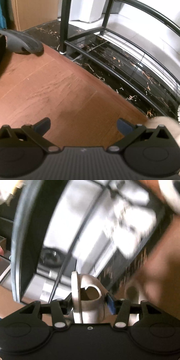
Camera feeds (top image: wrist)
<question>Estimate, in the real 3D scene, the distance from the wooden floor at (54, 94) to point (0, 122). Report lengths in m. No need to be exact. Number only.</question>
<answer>0.18</answer>
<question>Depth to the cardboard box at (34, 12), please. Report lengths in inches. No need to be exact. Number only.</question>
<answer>16</answer>
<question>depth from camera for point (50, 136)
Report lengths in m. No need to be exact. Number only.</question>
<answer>0.21</answer>
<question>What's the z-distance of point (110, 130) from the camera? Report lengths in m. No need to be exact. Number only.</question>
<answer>0.25</answer>
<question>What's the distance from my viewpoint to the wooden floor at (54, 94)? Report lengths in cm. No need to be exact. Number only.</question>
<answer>27</answer>
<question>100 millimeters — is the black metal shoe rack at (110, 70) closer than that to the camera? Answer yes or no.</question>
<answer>No</answer>
